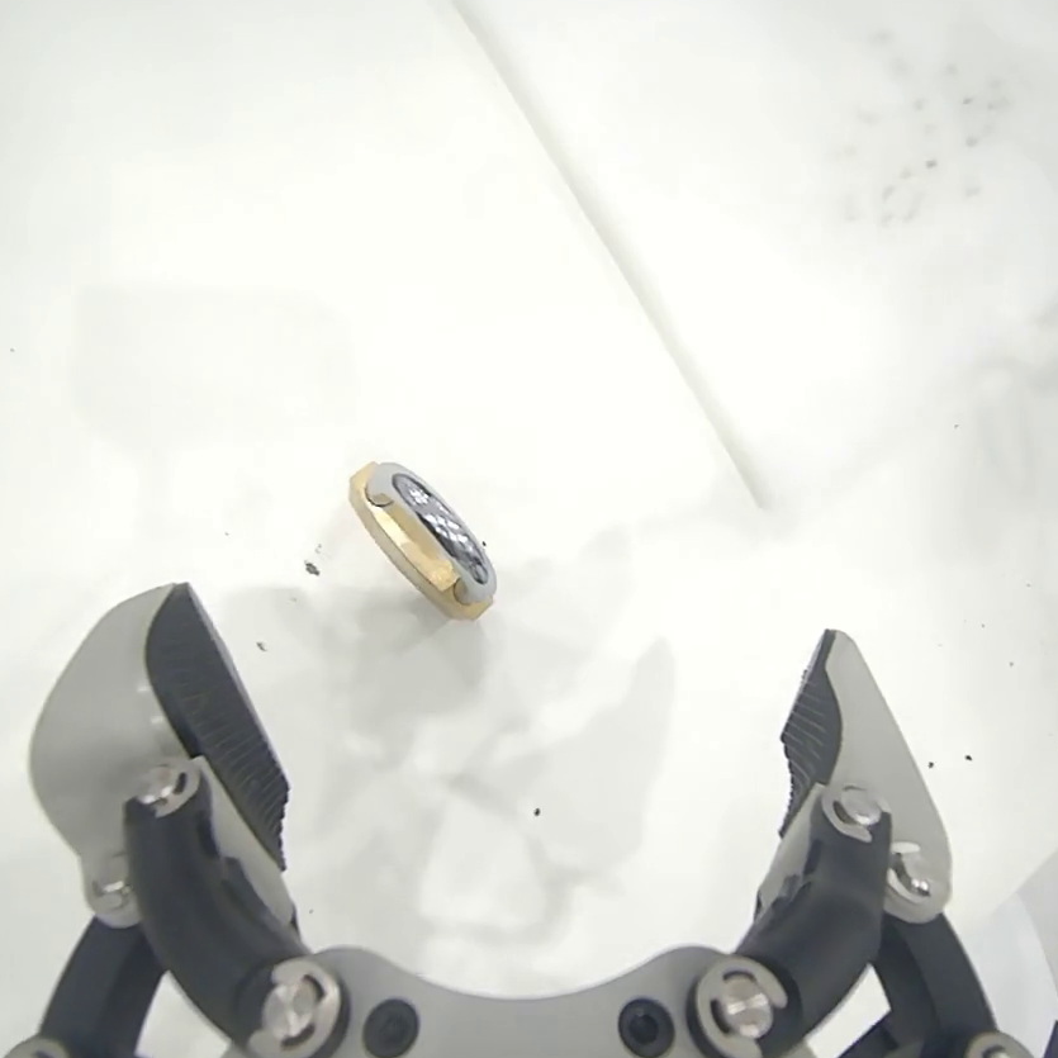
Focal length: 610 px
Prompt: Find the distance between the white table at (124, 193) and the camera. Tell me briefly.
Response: 15.4 centimetres from the camera.

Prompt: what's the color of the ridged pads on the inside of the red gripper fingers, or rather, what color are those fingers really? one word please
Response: grey

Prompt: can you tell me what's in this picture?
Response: an open two-fingered gripper is over a white surface where a small gold and silver object with a shiny patterned face is lying.

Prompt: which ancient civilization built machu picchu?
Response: the inca

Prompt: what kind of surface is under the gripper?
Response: it's a bright white surface with some small dark specks on it.

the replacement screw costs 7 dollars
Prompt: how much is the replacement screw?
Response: the replacement screw costs 7 dollars.

